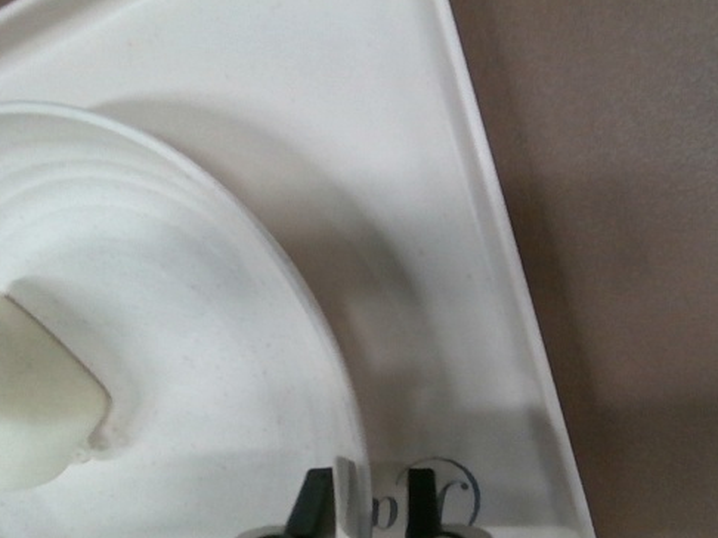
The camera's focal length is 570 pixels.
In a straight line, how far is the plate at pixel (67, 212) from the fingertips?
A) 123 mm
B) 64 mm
A
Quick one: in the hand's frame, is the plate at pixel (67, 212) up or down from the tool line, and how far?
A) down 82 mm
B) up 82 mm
B
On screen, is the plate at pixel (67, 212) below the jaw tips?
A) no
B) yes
A
